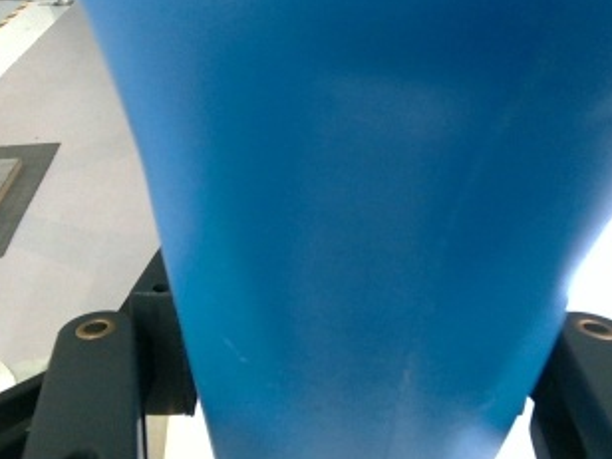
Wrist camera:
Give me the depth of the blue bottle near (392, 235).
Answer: 4.7 cm
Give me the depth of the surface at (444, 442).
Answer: 7.0 cm
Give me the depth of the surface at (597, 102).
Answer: 4.1 cm
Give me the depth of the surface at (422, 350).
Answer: 5.7 cm
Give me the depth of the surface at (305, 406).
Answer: 6.4 cm
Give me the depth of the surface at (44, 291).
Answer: 116.1 cm
